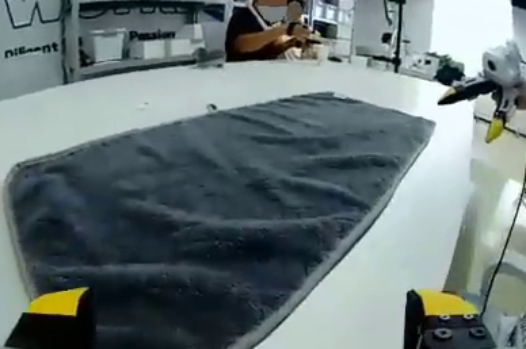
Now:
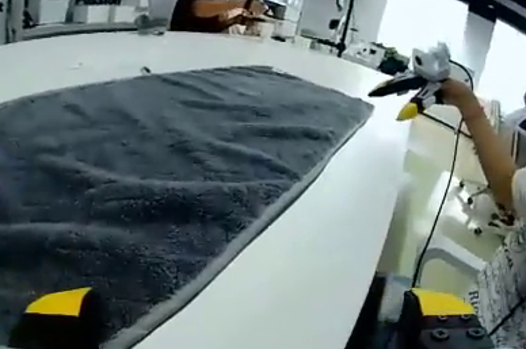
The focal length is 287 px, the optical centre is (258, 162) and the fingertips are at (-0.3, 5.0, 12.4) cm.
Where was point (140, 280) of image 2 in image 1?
[228, 314]
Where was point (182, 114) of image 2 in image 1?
[254, 151]
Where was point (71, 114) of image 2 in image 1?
[145, 157]
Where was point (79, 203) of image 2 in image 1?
[166, 245]
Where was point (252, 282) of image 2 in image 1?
[329, 311]
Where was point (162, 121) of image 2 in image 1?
[235, 159]
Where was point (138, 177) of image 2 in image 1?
[220, 218]
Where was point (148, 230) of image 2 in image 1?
[234, 268]
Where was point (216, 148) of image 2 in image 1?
[290, 184]
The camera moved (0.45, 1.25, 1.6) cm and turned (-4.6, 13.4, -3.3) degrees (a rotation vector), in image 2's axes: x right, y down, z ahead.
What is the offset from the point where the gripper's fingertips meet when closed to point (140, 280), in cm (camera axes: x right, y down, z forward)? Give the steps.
Same point in image 1: (228, 314)
Lens distortion: too large to triangulate
Estimated depth ≈ 12.8 cm
Right of the camera ≈ -6.0 cm
Down from the camera ≈ 6.0 cm
From the fingertips = (right, down, depth) − fingertips = (-6.0, 6.0, 12.8) − (-0.3, 5.0, 12.4) = (-5.7, 1.0, 0.4) cm
Between the fingers? no
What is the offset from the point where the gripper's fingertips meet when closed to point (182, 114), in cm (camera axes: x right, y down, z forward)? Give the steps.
Same point in image 1: (254, 151)
Lens distortion: too large to triangulate
Estimated depth ≈ 32.2 cm
Right of the camera ≈ -8.9 cm
Down from the camera ≈ -5.6 cm
From the fingertips = (right, down, depth) − fingertips = (-8.9, -5.6, 32.2) − (-0.3, 5.0, 12.4) = (-8.6, -10.6, 19.8) cm
Between the fingers? no
